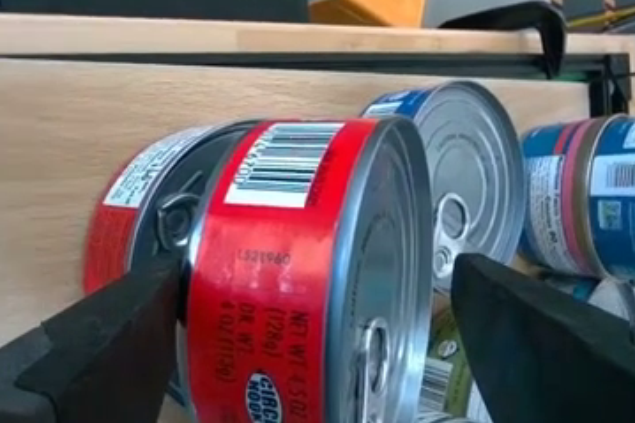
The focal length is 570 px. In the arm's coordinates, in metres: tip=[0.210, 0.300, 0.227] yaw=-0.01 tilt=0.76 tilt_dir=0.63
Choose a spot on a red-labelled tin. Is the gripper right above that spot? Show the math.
Red-labelled tin: at (305, 294)
Where the gripper would land: (319, 276)
Offset right in the picture ≈ -0.013 m
Offset up in the picture ≈ -0.002 m
Picture right, in the arm's axes = (cos(yaw), sin(yaw)) = (cos(-0.01), sin(-0.01)) = (1.000, -0.010)
Picture up, in the arm's axes = (-sin(yaw), cos(yaw)) = (0.010, 1.000)
Move = offset right × picture right + offset up × picture up = -0.013 × (1.000, -0.010) + (-0.002) × (0.010, 1.000) = (-0.013, -0.002) m
New position = tip + move = (0.210, 0.300) + (-0.013, -0.002) = (0.197, 0.298) m
Distance to move = √((-0.013)² + (-0.002)²) = 0.013 m
Lined up (within 0.02 m)? 0.013 < 0.02, so yes
